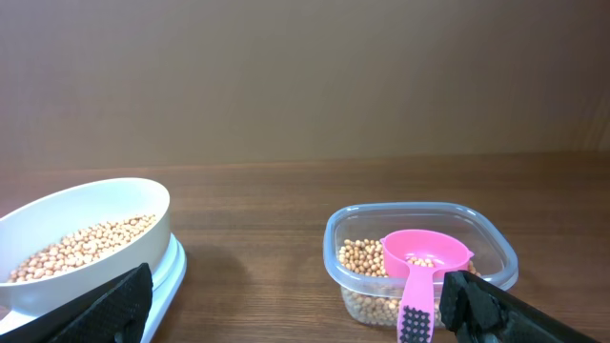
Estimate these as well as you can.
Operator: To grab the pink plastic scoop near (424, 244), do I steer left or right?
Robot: right
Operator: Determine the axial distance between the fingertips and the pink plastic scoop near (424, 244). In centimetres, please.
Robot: 17.8 cm
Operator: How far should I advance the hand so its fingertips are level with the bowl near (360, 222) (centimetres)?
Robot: 20.9 cm
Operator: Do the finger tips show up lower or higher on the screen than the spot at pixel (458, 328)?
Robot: higher
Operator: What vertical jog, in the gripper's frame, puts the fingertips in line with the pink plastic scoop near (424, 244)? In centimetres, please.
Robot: 12.3 cm down
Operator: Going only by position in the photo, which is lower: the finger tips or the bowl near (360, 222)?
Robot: the finger tips
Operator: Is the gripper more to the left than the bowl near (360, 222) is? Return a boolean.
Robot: true
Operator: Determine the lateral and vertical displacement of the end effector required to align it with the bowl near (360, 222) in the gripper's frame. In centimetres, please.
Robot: 6.2 cm right, 11.8 cm down
